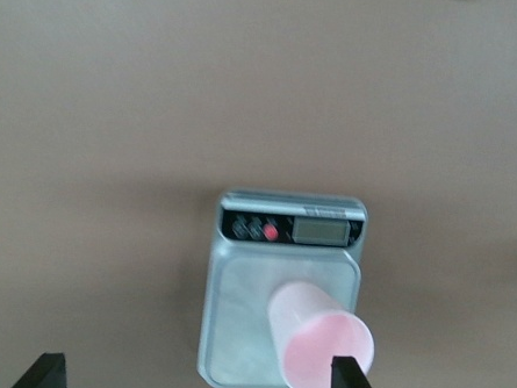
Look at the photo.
- TCP-closest the small kitchen scale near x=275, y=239 or the pink cup: pink cup
